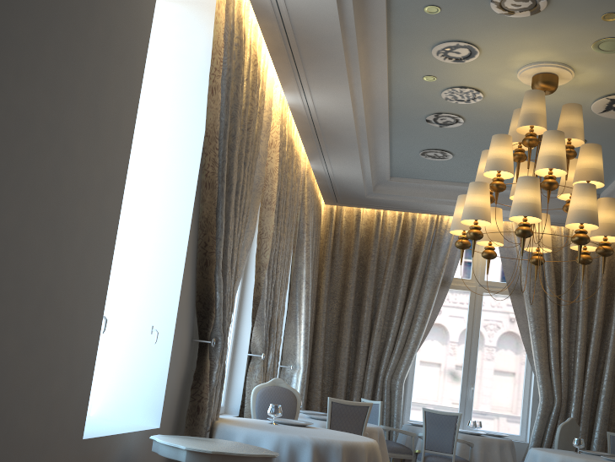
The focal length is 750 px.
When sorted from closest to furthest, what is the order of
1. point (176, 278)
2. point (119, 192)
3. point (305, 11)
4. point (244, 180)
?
point (119, 192) < point (176, 278) < point (305, 11) < point (244, 180)

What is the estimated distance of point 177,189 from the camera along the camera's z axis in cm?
566

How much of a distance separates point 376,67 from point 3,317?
5.03m

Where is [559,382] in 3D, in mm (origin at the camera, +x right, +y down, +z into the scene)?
(3690, 2215, 11035)

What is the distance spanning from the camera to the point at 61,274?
3.55 m

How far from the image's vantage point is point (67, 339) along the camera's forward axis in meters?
3.67

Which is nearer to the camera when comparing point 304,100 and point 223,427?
point 223,427

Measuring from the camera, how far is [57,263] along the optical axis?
3506 millimetres

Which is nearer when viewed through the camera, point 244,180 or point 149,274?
point 149,274

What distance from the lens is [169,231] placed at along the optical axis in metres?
5.60

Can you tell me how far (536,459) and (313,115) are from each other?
14.6 feet

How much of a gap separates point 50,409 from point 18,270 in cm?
81

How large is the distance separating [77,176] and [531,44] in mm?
4438

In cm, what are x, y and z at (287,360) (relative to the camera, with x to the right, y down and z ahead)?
(-29, 184, 1056)

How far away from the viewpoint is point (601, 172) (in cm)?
656

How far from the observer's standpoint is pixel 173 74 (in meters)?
5.87

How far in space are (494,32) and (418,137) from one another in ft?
9.30

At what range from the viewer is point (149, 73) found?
590cm

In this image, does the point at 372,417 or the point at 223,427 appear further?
the point at 372,417

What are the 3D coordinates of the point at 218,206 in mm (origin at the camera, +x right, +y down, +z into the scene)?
(-686, -189, 5776)

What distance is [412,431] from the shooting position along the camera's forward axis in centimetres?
995

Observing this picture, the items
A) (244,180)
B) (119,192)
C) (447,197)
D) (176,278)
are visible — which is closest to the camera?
(119,192)

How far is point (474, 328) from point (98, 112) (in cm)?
912
